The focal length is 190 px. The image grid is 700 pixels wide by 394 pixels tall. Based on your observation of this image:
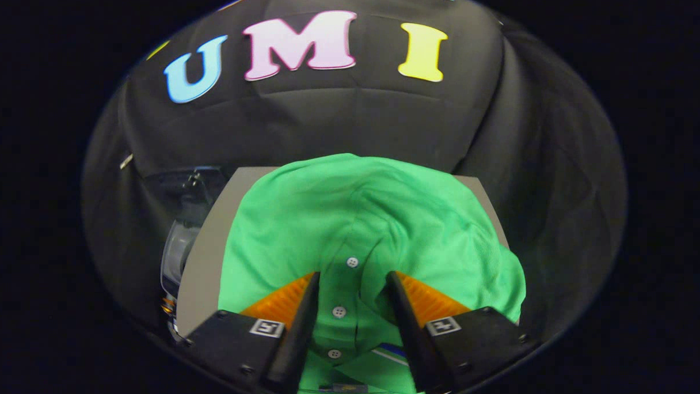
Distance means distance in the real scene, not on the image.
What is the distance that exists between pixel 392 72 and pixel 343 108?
229 millimetres

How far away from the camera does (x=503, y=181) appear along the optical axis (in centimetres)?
59.8

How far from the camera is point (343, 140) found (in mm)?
698

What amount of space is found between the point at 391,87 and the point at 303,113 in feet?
1.057

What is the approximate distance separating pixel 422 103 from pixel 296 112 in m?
0.457

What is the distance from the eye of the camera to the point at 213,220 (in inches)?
8.18

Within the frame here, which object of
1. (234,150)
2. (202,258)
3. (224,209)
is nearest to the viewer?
(202,258)

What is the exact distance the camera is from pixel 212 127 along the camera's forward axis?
555 millimetres

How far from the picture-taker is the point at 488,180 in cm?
67.2

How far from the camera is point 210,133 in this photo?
574mm

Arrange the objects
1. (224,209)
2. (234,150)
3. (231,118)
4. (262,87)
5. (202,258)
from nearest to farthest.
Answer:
(202,258) → (224,209) → (262,87) → (231,118) → (234,150)

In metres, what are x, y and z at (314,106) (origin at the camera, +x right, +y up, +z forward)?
(-0.128, 0.360, 0.580)

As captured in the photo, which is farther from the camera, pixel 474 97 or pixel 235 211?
pixel 474 97

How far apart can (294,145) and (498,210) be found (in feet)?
3.050

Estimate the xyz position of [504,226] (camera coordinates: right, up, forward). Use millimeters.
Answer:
(695, -147, 630)

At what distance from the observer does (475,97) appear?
0.518m

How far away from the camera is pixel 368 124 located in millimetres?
651

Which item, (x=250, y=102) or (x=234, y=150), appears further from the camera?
(x=234, y=150)

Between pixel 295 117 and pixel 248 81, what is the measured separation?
25.0 centimetres

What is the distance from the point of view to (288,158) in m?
0.731

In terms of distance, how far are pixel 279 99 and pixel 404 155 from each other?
0.564m

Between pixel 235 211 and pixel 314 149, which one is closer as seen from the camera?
pixel 235 211

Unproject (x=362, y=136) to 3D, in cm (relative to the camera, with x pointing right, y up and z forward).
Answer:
(4.8, 26.7, 68.9)
